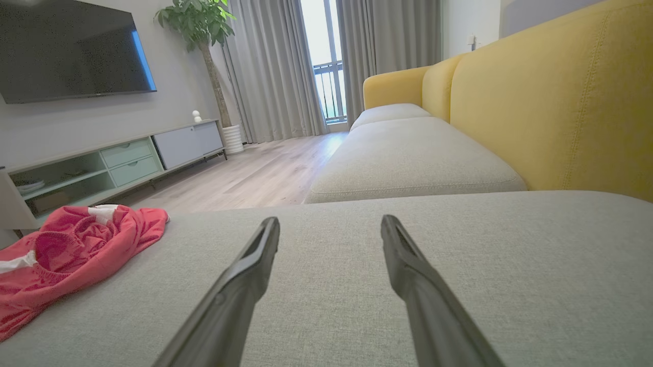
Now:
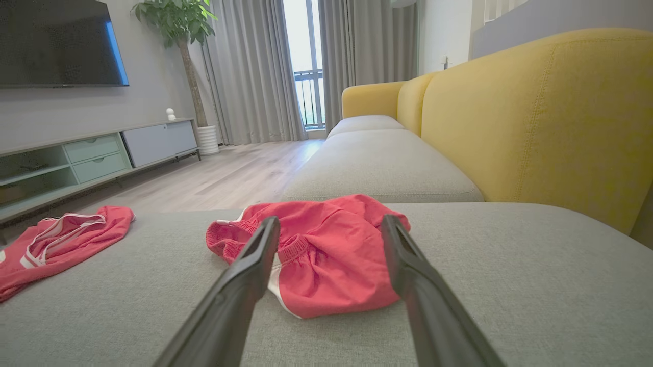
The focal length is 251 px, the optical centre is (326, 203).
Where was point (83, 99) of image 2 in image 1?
[116, 107]
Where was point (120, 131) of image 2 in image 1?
[151, 135]
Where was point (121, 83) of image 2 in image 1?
[149, 89]
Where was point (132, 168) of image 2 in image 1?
[164, 170]
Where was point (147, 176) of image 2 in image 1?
[177, 177]
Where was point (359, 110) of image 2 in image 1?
[382, 99]
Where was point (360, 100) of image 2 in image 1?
[382, 89]
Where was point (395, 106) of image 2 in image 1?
[419, 93]
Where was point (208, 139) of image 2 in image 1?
[233, 138]
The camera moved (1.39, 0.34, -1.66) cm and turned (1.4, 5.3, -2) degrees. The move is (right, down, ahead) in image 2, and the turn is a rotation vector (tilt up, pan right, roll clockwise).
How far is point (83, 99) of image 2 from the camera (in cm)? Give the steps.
Match in image 1: (116, 107)
Lens distortion: too large to triangulate
Estimated depth ≈ 206.6 cm
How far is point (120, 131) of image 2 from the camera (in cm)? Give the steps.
Match in image 1: (151, 135)
Lens distortion: small
Without the rotation = (151, 135) rotated by (-1.4, -5.3, 2) degrees = (118, 130)
Shift in x = 118 - 120 = -2 px, too small to triangulate
Estimated depth ≈ 202.8 cm
